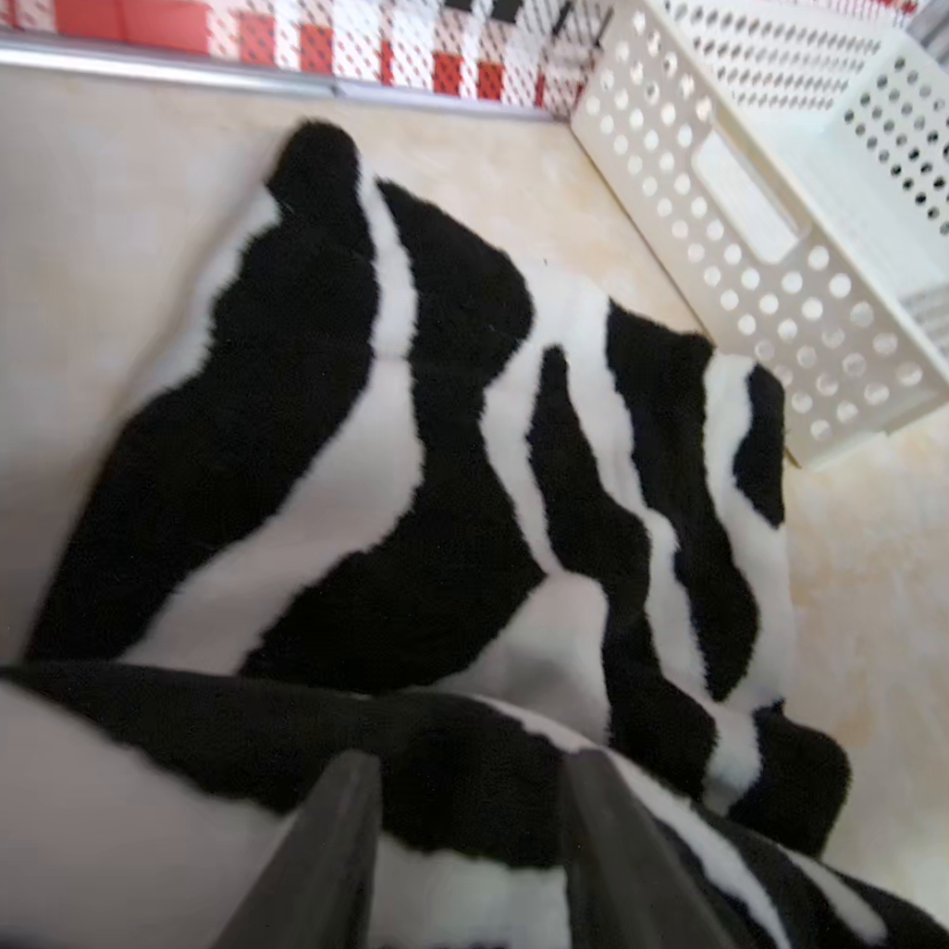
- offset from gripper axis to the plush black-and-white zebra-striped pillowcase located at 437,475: left by 0.8 centimetres; down by 2.1 centimetres
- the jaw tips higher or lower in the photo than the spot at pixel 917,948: higher
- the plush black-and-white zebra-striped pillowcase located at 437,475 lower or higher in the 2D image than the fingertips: higher
